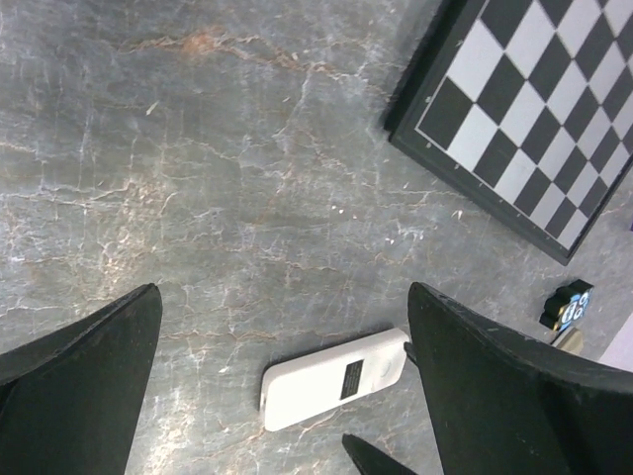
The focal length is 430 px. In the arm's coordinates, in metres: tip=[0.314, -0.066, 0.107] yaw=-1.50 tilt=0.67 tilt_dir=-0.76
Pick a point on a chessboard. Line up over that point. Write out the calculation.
Chessboard: pixel (548, 78)
Where the gripper would land: (190, 203)
Gap right in the image ~ 0.259 m
Gap up in the image ~ 0.051 m
Image right, in the arm's axes = (cos(yaw), sin(yaw)) = (cos(-1.50), sin(-1.50)) = (0.071, -0.997)
Image up, in the arm's axes = (-sin(yaw), cos(yaw)) = (0.997, 0.071)
Move = gap right * image right + gap up * image up = 0.259 * (0.071, -0.997) + 0.051 * (0.997, 0.071) = (0.069, -0.255) m
Goal = tip + move = (0.314, -0.066) + (0.069, -0.255) = (0.383, -0.321) m
Distance to move = sqrt(0.069**2 + (-0.255)**2) = 0.264 m
Lined up already (within 0.02 m)? 0.264 >= 0.02, so no
